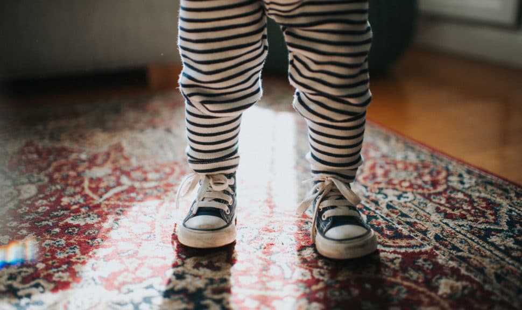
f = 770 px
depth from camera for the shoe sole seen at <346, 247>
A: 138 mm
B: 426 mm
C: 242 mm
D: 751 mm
D

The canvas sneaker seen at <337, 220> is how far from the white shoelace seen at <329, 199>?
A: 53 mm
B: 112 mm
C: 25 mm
C

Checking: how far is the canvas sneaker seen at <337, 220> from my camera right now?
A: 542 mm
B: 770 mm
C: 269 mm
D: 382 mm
B

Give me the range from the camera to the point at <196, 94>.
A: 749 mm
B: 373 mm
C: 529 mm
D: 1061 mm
A

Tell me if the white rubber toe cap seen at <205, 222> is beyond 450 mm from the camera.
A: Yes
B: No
A

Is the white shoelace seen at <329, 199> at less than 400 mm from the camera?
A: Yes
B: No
B

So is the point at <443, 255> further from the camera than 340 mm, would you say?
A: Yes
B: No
A

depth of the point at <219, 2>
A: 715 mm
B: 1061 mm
A

